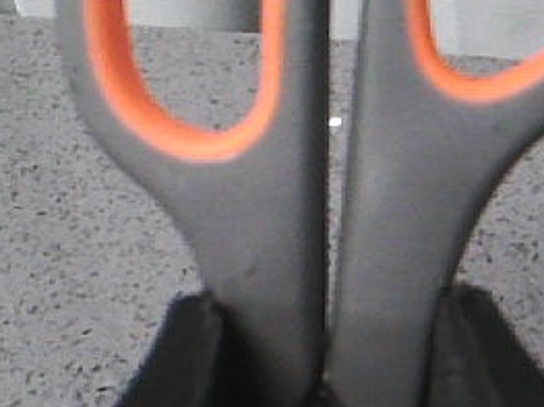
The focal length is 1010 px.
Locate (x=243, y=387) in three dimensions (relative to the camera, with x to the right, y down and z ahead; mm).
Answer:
(-3, 21, 122)

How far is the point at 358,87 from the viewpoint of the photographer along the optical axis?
120 mm

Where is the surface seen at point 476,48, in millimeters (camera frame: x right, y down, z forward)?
(77, -58, 374)

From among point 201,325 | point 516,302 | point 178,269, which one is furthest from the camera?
point 178,269

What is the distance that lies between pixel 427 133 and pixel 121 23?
1.54 inches

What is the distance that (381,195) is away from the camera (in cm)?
11.9

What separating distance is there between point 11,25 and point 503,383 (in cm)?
37.4

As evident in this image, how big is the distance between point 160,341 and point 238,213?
0.072ft

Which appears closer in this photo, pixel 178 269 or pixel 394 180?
pixel 394 180

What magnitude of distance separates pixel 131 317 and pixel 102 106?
0.189m

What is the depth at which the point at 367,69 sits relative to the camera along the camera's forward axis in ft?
0.388

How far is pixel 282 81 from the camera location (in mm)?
119

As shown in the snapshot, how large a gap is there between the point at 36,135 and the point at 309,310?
0.270m

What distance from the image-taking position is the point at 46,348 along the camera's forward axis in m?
0.300

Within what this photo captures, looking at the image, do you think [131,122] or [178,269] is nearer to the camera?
[131,122]

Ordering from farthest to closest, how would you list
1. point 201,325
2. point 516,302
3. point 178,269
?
point 178,269 > point 516,302 > point 201,325

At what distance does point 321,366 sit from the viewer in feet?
0.406

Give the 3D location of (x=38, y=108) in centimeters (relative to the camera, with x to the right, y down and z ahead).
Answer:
(-8.7, -3.6, 38.5)

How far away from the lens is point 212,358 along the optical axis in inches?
3.90

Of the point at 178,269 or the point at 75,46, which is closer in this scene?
the point at 75,46

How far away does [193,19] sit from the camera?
421mm

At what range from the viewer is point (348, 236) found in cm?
12.2
